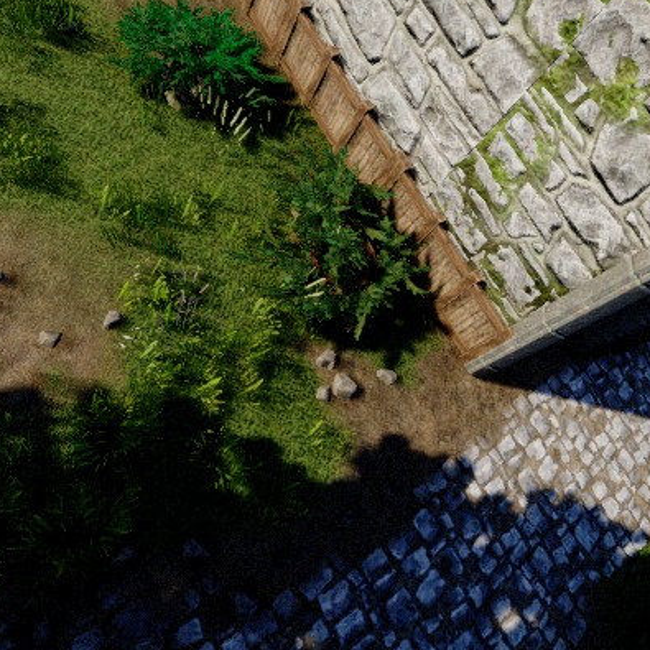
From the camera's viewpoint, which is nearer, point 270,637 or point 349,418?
point 270,637

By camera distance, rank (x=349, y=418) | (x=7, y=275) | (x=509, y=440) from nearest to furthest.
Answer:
(x=7, y=275)
(x=349, y=418)
(x=509, y=440)

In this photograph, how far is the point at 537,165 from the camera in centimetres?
607

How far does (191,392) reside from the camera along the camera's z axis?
240 inches

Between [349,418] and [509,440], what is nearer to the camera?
[349,418]

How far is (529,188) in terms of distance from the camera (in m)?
6.27

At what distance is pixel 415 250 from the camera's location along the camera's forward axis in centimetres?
804

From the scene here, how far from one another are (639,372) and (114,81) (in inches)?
400

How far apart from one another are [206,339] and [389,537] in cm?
330

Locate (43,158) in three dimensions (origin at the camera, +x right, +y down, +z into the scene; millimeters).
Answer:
(-3197, -1932, 6545)

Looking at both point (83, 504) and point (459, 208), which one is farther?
point (459, 208)

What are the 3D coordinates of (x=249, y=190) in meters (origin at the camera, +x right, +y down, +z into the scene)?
(-1.03, -1.94, 7.74)

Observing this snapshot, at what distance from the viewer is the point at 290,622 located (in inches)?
224

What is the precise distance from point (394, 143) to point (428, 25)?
1.68 metres

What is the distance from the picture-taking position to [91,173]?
272 inches

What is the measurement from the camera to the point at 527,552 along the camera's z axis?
711 cm

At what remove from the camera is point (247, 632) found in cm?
552

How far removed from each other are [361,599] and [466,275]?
438cm

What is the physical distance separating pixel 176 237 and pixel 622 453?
7.95 m

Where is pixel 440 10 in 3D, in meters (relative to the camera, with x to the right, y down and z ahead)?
(1.47, -3.94, 6.42)

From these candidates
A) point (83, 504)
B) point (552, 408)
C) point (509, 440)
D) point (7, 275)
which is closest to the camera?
point (83, 504)

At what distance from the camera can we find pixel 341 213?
7.42 metres

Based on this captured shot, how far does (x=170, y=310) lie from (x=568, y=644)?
22.2 ft
